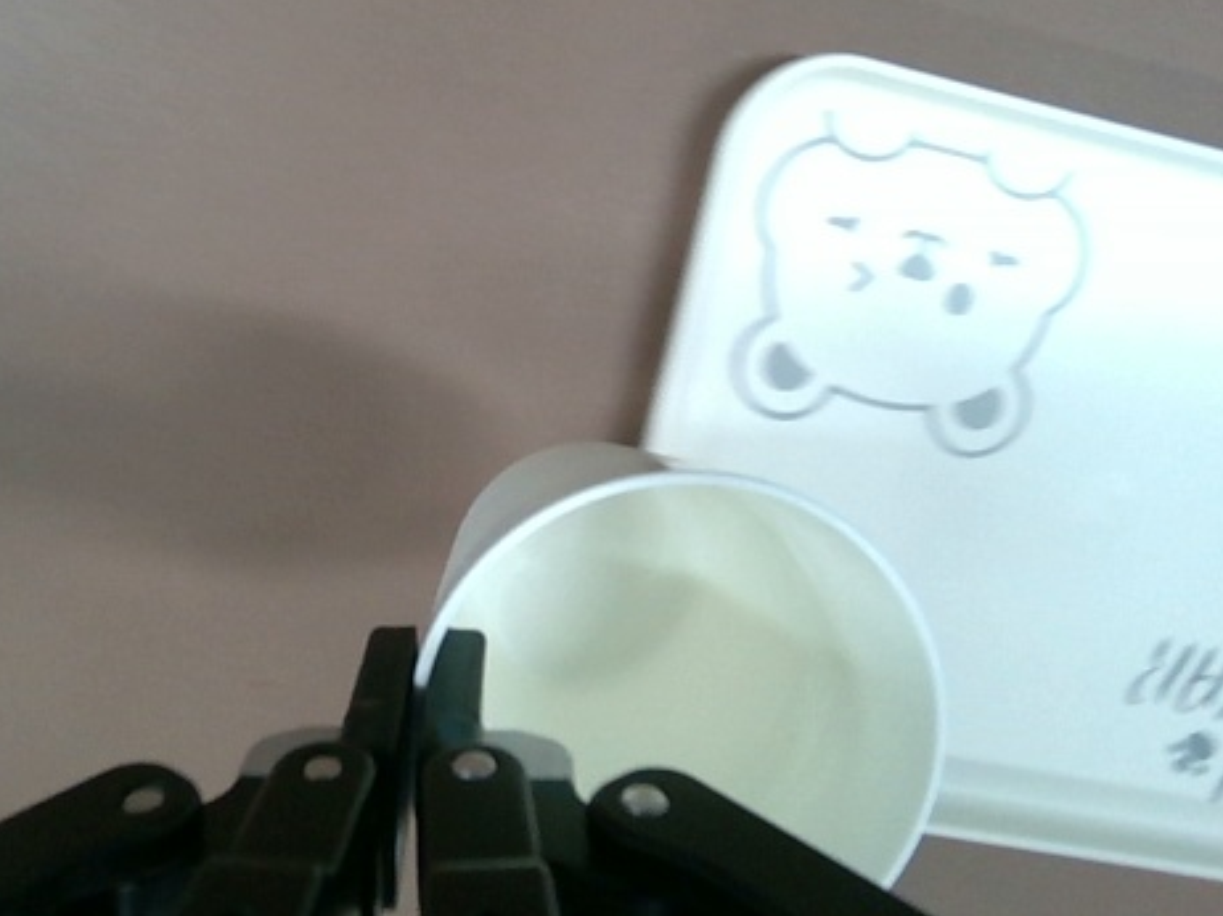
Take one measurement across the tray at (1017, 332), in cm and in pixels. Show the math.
Actual span ≈ 22.4 cm
Opposite edges: (957, 834), (1073, 115)
Span in the image = sqrt((1073 - 957)^2 + (834 - 115)^2) = 728 px
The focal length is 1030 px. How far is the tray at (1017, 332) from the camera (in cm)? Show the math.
Distance = focal length * actual span / span in the image = 1030 * 22.4 / 728 = 31.7 cm
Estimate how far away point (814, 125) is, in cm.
28.6
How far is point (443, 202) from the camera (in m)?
0.284
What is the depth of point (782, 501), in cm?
18.4
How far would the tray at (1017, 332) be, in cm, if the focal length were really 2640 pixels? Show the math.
Distance = focal length * actual span / span in the image = 2640 * 22.4 / 728 = 81.2 cm
